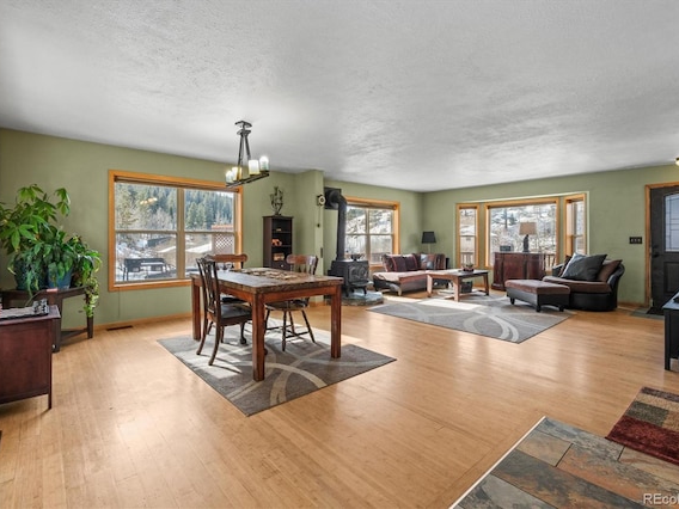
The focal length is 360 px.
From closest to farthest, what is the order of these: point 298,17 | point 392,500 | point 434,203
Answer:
1. point 392,500
2. point 298,17
3. point 434,203

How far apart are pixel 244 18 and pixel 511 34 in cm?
160

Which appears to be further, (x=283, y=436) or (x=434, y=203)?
(x=434, y=203)

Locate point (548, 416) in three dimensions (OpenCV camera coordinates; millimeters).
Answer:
(1360, 1055, 2354)

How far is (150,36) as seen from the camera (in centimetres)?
223

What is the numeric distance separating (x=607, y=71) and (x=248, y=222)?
16.1ft

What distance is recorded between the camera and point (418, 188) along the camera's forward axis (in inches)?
341

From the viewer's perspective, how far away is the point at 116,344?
3.95 metres

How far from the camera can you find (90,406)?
8.20 ft

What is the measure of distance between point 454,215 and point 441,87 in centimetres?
619

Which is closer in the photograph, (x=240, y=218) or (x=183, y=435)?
(x=183, y=435)

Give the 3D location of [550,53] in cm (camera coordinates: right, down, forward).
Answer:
(142, -135, 243)

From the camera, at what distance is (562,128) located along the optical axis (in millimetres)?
4078

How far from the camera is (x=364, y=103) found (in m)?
3.34

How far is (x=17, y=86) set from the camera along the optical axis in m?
2.96

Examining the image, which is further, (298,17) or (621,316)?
(621,316)

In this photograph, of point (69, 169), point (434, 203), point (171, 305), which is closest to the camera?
point (69, 169)

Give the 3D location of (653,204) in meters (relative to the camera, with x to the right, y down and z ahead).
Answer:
(5.23, -0.83, 6.02)

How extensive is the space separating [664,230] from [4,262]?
30.5 ft

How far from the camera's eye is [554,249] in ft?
25.0

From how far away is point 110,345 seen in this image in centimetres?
390

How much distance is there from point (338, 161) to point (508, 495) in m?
4.97

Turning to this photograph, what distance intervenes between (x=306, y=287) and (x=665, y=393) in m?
2.88
